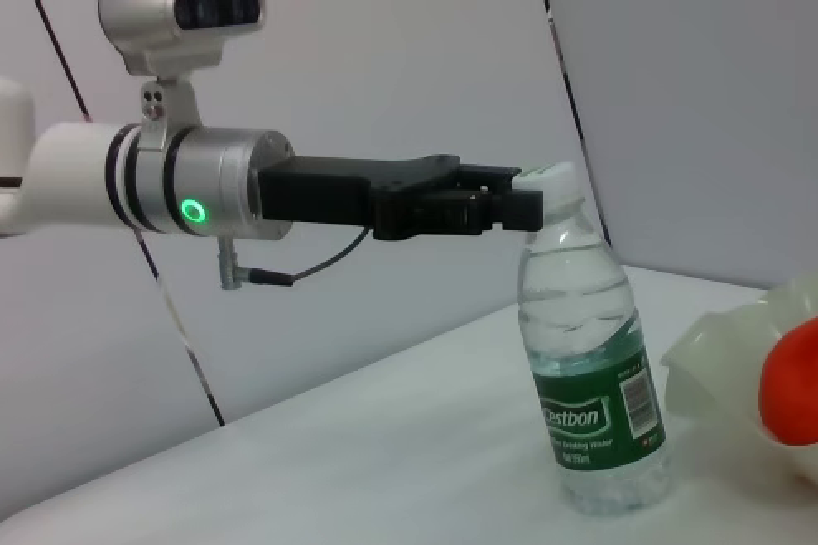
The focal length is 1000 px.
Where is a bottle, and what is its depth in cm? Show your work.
Position in the image: (582, 330)
Edges: (541, 169), (627, 511)
Apparent size = sqrt((627 - 541)^2 + (511 - 169)^2) = 353 px
Real size ≈ 17.9 cm
Distance = focal length * real size / apparent size = 1000 * 17.9 / 353 = 50.7 cm
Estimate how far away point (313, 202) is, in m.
0.50
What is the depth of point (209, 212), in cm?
51.8
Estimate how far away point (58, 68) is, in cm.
77.6
